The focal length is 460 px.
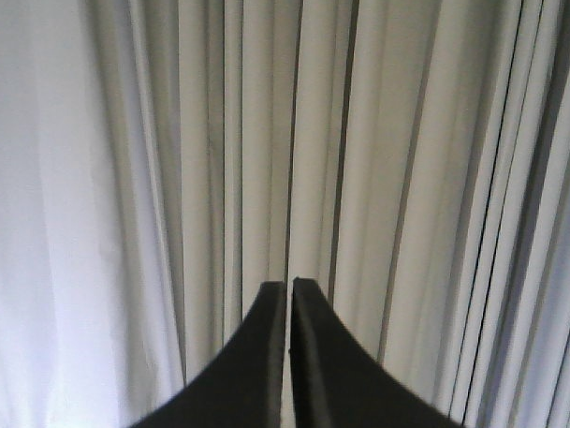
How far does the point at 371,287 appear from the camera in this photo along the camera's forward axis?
1.10 m

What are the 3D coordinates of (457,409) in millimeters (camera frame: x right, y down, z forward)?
(415, 471, 1139)

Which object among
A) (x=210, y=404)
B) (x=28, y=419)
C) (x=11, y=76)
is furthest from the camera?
(x=28, y=419)

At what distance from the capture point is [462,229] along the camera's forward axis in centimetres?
101.7

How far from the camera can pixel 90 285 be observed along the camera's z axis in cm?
96.4

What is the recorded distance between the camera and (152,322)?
3.602 feet

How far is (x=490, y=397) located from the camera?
1.14 m

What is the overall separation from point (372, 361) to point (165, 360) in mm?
1161

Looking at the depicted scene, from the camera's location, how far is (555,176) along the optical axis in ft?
3.13

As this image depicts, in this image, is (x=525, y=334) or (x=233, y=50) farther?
(x=525, y=334)

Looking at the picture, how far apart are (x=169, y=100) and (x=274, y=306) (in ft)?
3.03

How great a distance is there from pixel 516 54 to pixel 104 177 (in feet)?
2.71

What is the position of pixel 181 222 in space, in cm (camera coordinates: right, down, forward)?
(-22.8, 1.9, 103.2)

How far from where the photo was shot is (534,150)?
0.95 metres

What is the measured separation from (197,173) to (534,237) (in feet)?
2.39

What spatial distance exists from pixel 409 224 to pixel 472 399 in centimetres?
46.9

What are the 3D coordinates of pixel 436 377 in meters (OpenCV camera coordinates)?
(0.373, 0.402, 1.158)

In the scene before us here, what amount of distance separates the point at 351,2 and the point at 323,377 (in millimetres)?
944

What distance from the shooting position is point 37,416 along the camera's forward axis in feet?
3.33

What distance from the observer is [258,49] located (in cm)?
88.2

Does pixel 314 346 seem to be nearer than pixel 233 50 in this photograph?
Yes

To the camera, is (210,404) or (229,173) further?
(229,173)

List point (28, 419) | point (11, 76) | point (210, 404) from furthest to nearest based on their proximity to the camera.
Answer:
1. point (28, 419)
2. point (11, 76)
3. point (210, 404)
